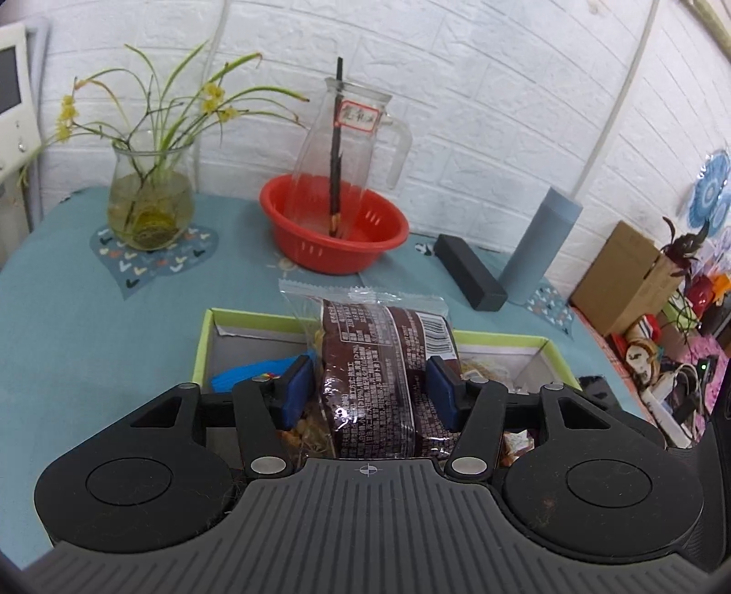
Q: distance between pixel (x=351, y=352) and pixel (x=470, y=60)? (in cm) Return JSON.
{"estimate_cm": 46.1}

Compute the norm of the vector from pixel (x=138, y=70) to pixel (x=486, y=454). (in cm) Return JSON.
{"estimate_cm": 52.1}

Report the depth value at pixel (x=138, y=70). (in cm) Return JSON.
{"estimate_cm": 30.1}

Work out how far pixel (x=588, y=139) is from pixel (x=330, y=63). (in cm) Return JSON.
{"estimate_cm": 48.6}

